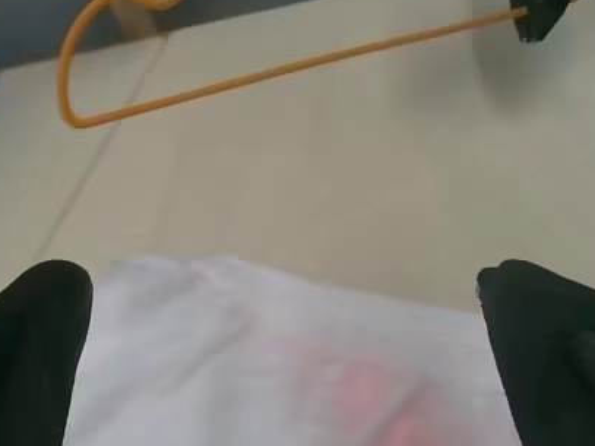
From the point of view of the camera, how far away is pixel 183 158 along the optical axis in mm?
426

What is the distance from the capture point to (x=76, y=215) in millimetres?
413

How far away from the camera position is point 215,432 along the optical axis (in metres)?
0.25

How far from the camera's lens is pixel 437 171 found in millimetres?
348

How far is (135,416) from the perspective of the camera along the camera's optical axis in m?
0.26

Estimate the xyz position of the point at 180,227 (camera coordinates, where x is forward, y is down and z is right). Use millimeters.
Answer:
(368, 3, -76)

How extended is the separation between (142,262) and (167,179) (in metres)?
0.10

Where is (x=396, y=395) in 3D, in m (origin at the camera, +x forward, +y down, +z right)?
(0.243, 0.072, 0.041)

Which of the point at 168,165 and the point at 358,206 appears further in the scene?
the point at 168,165

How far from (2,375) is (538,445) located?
7.2cm

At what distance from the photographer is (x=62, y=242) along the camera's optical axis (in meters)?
0.39

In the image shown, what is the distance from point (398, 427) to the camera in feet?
0.76

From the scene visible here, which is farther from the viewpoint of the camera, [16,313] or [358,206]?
[358,206]

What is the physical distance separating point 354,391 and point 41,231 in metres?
0.28

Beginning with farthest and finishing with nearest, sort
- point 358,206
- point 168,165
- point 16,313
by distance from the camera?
1. point 168,165
2. point 358,206
3. point 16,313

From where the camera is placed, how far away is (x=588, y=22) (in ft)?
1.38

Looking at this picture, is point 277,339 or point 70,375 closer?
point 70,375

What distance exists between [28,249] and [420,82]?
304 millimetres

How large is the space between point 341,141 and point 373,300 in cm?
14.2

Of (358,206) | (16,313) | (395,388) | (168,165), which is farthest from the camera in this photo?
(168,165)

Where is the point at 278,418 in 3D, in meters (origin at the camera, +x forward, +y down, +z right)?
(0.246, 0.085, -0.008)

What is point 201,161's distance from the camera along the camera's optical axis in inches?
16.41

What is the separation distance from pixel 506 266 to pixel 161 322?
0.758 feet
